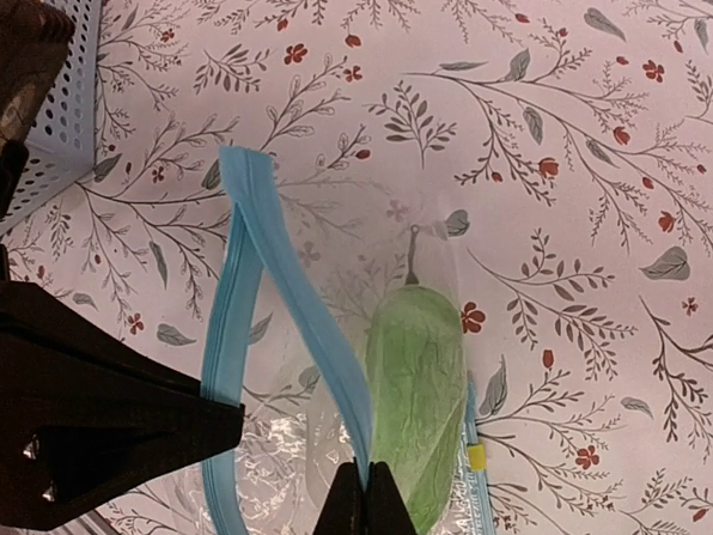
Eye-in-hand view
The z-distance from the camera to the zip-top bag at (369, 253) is 22 cm.
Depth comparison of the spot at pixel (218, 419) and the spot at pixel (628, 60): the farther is the spot at pixel (628, 60).
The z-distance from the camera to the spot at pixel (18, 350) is 7 cm.
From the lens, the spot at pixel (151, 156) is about 26 cm away.
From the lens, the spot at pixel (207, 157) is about 25 cm away.
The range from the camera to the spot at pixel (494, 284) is 20 cm.
